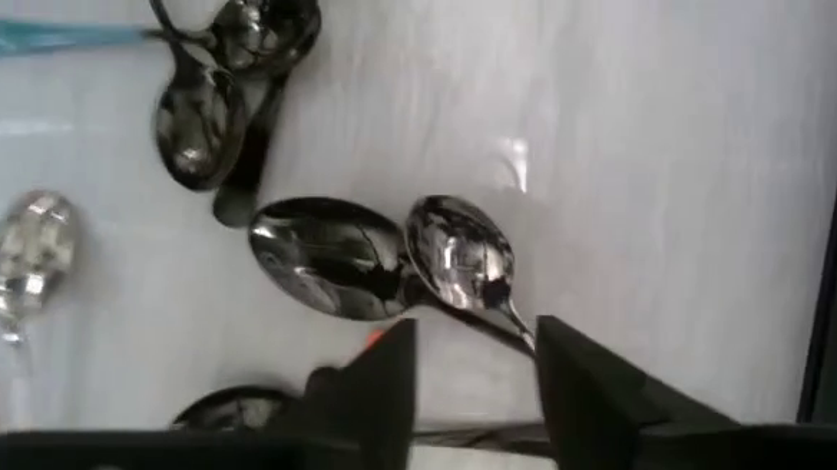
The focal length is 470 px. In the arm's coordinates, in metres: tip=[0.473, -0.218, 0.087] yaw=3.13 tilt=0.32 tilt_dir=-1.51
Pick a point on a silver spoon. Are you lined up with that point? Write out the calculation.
Silver spoon: pixel (463, 242)
Going straight down, the gripper lands at: (454, 296)
Error right in the picture ≈ 0.001 m
Error up in the picture ≈ 0.023 m
Picture right, in the arm's axes = (cos(yaw), sin(yaw)) = (cos(3.13), sin(3.13)) = (-1.000, 0.012)
Picture up, in the arm's axes = (-sin(yaw), cos(yaw)) = (-0.012, -1.000)
Move = error right · picture right + error up · picture up = 0.001 · (-1.000, 0.012) + 0.023 · (-0.012, -1.000) = (-0.001, -0.023) m
Target = tip + move = (0.473, -0.218) + (-0.001, -0.023) = (0.472, -0.241) m
Length of the move = √((-0.001)² + (-0.023)²) = 0.023 m
Lined up (within 0.02 m)? 0.023 ≥ 0.02, so no
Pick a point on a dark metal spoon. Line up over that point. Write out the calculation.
Dark metal spoon: pixel (326, 244)
Going straight down, the gripper lands at: (454, 296)
Error right in the picture ≈ -0.048 m
Error up in the picture ≈ 0.021 m
Picture right, in the arm's axes = (cos(yaw), sin(yaw)) = (cos(3.13), sin(3.13)) = (-1.000, 0.012)
Picture up, in the arm's axes = (-sin(yaw), cos(yaw)) = (-0.012, -1.000)
Move = error right · picture right + error up · picture up = -0.048 · (-1.000, 0.012) + 0.021 · (-0.012, -1.000) = (0.048, -0.022) m
Target = tip + move = (0.473, -0.218) + (0.048, -0.022) = (0.521, -0.240) m
Length of the move = √(0.048² + (-0.022)²) = 0.053 m
Lined up to begin with (within 0.02 m)? 0.053 ≥ 0.02, so no
